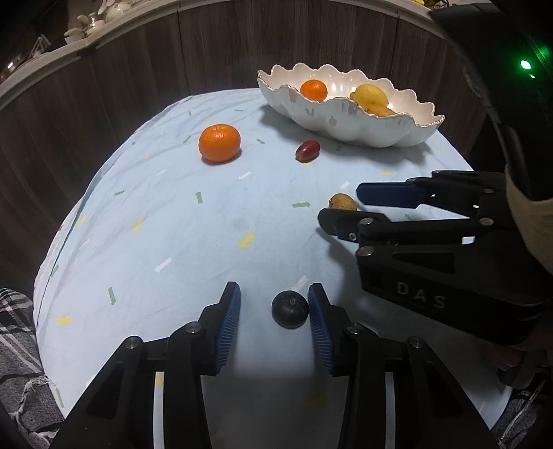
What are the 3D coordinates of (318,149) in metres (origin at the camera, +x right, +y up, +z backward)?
(0.048, 0.092, -0.213)

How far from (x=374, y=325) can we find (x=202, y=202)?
0.162 metres

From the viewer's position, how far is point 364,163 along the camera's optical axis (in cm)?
21.3

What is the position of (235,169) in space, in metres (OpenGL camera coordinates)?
(-0.039, 0.066, -0.204)

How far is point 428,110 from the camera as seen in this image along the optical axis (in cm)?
23.0

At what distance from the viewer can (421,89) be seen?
40.8cm

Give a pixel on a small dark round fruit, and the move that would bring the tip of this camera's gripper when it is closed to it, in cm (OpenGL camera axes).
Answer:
[289, 309], offset (0.9, -0.5, 2.2)

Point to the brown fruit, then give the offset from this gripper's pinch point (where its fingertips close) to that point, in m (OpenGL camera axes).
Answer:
(341, 202), offset (0.051, 0.059, -0.021)

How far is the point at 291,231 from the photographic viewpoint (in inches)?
6.15

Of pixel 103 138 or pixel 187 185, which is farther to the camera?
pixel 103 138

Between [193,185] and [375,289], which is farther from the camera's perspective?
[193,185]

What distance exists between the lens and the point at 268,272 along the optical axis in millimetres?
136

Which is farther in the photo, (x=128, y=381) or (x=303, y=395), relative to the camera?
(x=303, y=395)

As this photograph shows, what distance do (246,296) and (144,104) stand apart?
2.477 ft

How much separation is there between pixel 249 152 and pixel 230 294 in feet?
0.555

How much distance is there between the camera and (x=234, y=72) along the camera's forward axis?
1.522ft

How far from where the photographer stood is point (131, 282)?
0.416 ft

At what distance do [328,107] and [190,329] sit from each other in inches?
8.34

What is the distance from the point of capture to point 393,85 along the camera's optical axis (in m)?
0.428
